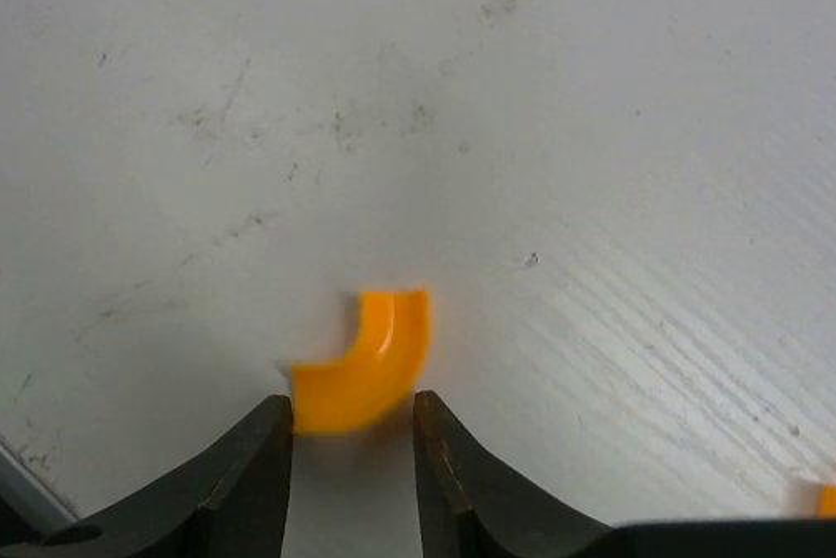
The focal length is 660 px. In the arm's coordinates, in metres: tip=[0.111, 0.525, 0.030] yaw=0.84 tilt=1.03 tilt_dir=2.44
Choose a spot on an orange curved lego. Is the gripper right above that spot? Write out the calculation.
Orange curved lego: pixel (343, 393)
Going straight down, the gripper lands at: (351, 407)
Gap right in the image ~ -0.001 m
Gap up in the image ~ 0.003 m
Image right, in the arm's axes = (cos(yaw), sin(yaw)) = (cos(0.84), sin(0.84)) = (0.667, 0.745)
Image up, in the arm's axes = (-sin(yaw), cos(yaw)) = (-0.745, 0.667)
Move = gap right * image right + gap up * image up = -0.001 * (0.667, 0.745) + 0.003 * (-0.745, 0.667) = (-0.003, 0.001) m
Target = tip + move = (0.111, 0.525) + (-0.003, 0.001) = (0.108, 0.526) m
Distance to move = sqrt((-0.003)**2 + 0.001**2) = 0.003 m
Lined up (within 0.02 m)? 0.003 < 0.02, so yes
